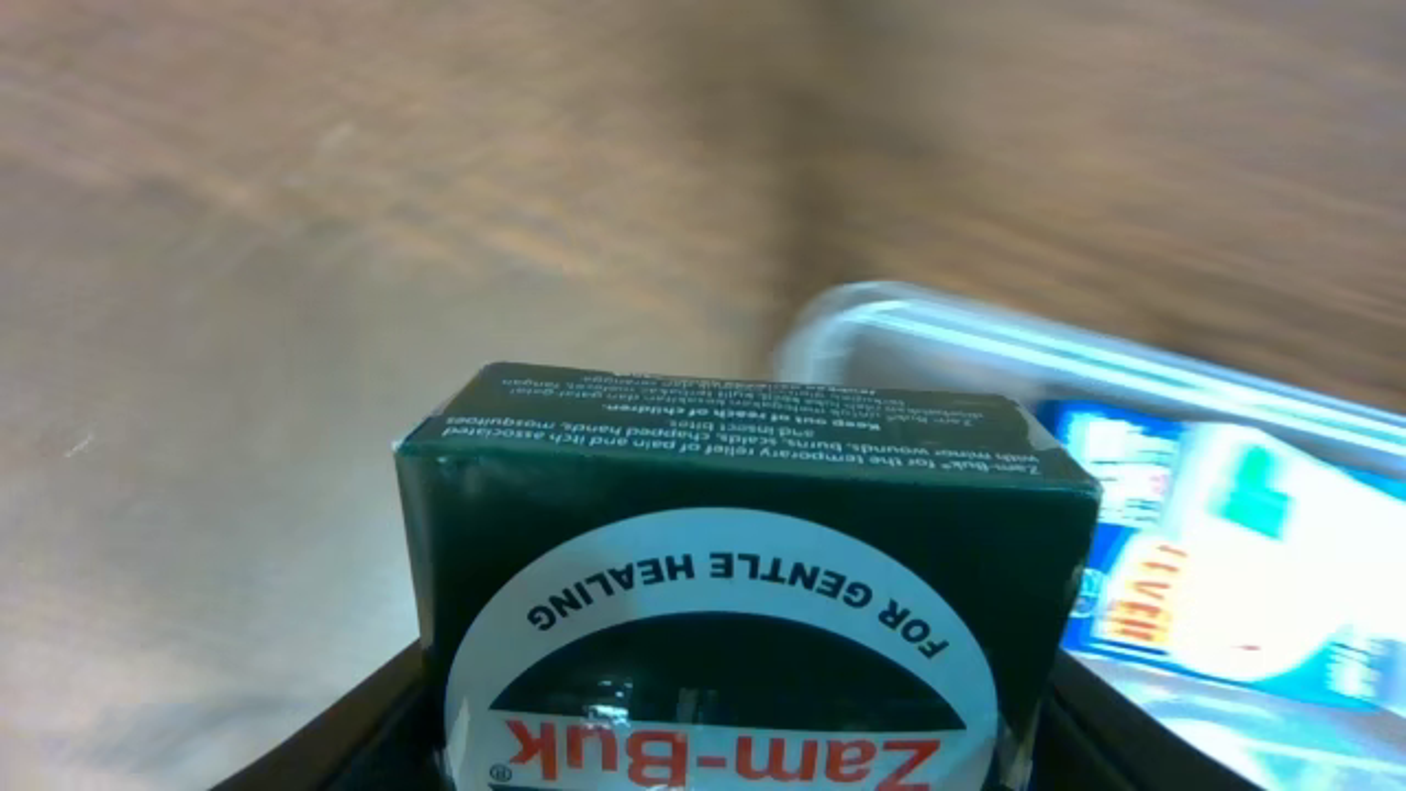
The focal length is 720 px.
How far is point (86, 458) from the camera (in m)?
0.273
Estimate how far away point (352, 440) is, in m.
0.284
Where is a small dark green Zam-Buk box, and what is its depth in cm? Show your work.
Pixel: (750, 570)
Opposite edges: (413, 574), (1075, 586)
Apparent size = √((1075 − 413)² + (586 − 574)²) = 662 px
Actual size ≈ 6.0 cm
Distance = focal length × actual size / apparent size = 720 × 6.0 / 662 = 6.5 cm
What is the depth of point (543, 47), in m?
0.280
